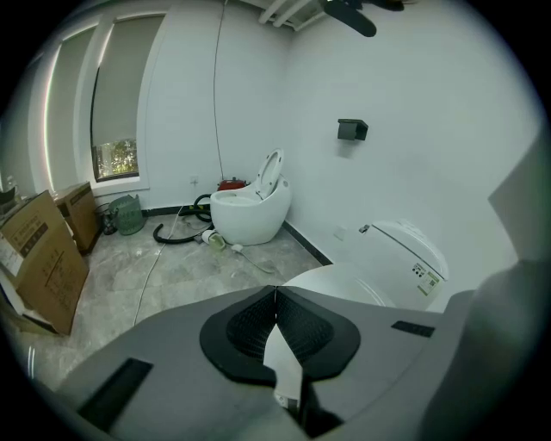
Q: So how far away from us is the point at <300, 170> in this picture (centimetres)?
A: 123.3
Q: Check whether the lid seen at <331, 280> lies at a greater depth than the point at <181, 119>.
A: no
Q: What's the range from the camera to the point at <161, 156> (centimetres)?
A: 105.7
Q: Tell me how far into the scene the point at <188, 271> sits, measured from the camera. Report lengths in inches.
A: 31.1
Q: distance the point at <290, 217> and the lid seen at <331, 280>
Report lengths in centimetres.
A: 108.3
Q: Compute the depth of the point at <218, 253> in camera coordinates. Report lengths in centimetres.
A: 101.2
